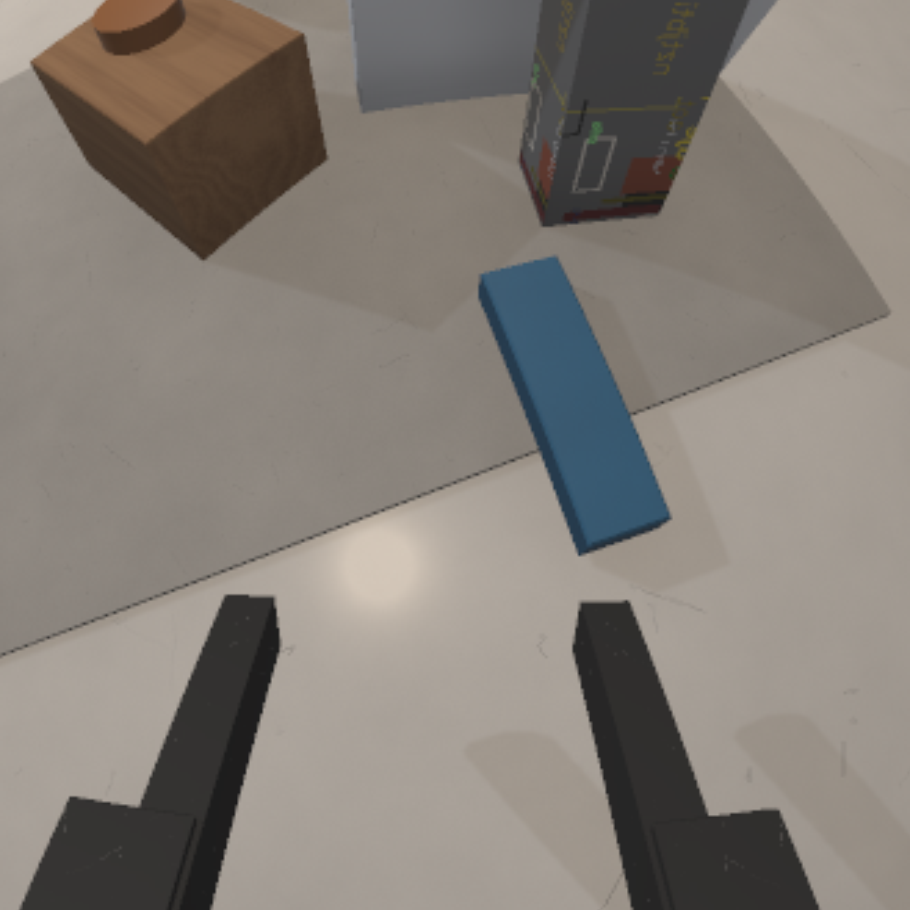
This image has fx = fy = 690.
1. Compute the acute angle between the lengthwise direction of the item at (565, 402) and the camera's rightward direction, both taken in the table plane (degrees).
~72°
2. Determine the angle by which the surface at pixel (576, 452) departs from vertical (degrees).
~90°
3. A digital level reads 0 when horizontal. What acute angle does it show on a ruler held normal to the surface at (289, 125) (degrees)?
~0°
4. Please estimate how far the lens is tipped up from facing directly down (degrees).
~19°
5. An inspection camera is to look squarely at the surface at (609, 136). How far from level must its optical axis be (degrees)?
~0°
